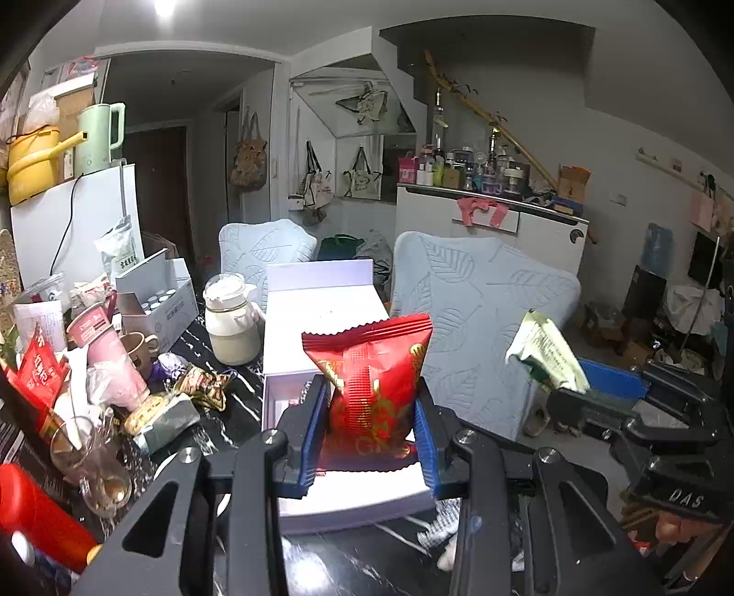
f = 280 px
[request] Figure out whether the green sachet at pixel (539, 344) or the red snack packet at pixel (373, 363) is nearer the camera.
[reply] red snack packet
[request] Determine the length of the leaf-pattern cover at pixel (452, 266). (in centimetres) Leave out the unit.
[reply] 11.3
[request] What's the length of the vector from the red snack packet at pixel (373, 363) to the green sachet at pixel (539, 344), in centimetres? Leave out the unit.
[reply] 9.8
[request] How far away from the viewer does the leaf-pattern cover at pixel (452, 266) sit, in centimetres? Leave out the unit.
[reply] 62.8
